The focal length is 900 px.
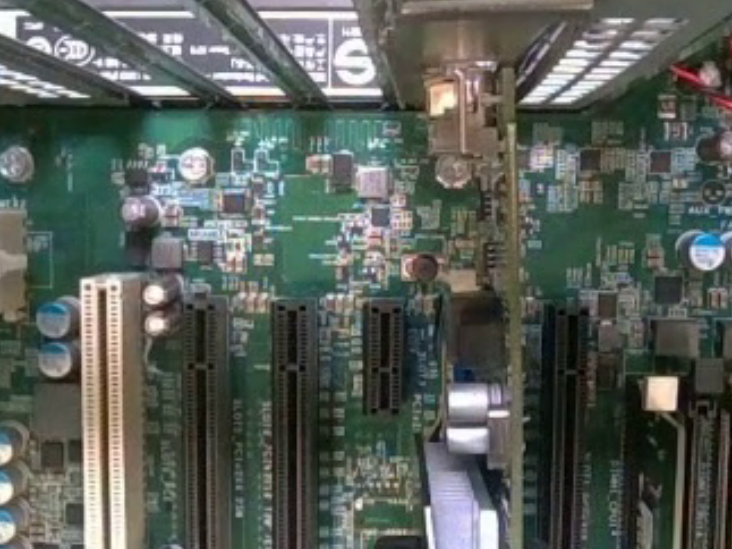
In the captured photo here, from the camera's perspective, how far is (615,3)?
9.8 cm

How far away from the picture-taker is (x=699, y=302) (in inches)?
7.87

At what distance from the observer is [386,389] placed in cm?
19.9

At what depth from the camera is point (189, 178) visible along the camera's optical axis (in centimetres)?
20.3

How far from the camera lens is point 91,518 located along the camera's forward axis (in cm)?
19.5

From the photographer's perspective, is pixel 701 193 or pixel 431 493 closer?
pixel 431 493

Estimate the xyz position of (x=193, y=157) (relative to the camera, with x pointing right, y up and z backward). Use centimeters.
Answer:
(-3.8, 2.6, -20.3)

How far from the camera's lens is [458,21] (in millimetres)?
104

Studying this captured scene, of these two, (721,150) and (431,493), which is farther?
(721,150)

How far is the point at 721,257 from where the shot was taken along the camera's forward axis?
0.633 feet

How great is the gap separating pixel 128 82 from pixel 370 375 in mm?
79

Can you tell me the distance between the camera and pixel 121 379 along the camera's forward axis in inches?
7.66

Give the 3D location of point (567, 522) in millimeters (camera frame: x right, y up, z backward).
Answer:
(46, -57, -202)

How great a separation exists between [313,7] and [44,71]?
6.7 cm

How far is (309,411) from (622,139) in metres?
0.092

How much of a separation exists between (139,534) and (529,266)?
107 mm

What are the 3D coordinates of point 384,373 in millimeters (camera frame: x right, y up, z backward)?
(4, -22, -199)

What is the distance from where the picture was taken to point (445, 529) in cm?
14.5

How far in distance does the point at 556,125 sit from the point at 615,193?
0.066 ft

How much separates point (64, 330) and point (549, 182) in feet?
0.369
